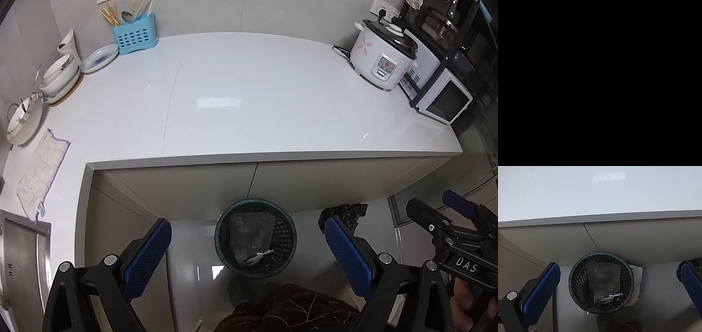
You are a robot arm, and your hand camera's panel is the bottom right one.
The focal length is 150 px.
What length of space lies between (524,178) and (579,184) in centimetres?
25.4

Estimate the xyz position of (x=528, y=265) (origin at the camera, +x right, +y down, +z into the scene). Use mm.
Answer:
(-428, 114, 826)

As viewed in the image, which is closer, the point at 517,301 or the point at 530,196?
the point at 517,301

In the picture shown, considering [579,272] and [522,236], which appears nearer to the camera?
[522,236]

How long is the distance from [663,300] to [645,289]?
0.558 feet

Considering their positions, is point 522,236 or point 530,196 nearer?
point 530,196

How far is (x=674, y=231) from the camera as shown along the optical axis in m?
0.49

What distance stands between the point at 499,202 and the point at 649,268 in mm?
1058

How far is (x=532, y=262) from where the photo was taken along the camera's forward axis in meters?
0.86

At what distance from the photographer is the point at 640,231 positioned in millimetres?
502

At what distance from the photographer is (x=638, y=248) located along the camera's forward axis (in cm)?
68.1

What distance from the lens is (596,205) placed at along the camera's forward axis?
383 millimetres

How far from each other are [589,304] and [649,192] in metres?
0.55

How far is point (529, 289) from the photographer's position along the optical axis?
0.08 meters

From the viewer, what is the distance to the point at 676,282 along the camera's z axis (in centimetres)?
104.7

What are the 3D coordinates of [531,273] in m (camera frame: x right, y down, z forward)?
(-0.422, 0.164, 0.854)

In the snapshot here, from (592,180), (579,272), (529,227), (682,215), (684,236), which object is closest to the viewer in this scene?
(682,215)

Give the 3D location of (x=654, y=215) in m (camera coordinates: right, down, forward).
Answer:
(0.141, -0.084, 0.366)

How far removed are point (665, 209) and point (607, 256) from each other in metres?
0.40

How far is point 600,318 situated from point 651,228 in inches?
32.55

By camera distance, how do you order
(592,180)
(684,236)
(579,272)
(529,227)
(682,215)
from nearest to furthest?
(682,215) < (592,180) < (529,227) < (684,236) < (579,272)

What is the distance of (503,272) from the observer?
24.18 inches

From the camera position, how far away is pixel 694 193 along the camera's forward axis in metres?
0.34
